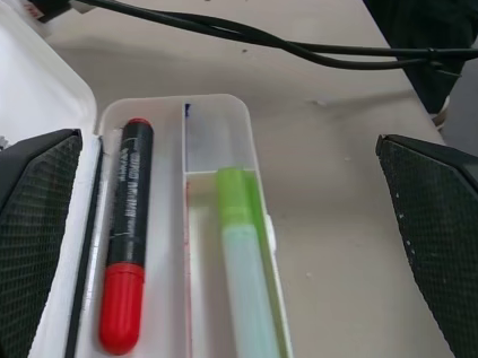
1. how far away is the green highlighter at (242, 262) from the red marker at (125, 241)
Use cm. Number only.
5.1
